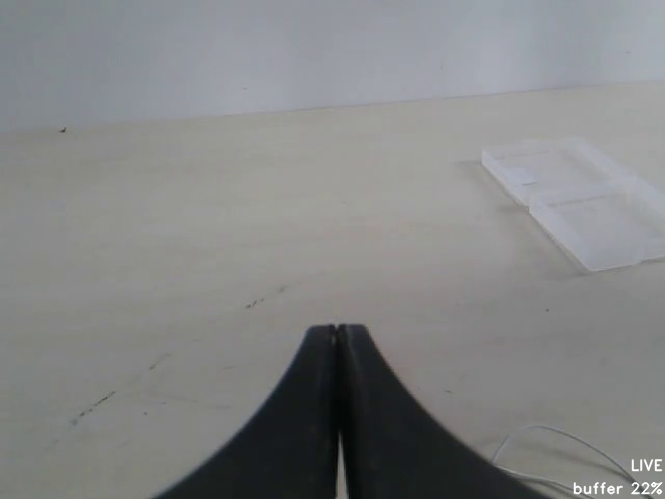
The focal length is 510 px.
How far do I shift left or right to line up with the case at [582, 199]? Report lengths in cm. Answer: Right 23 cm
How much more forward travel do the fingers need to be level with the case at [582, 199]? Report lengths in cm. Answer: 35 cm
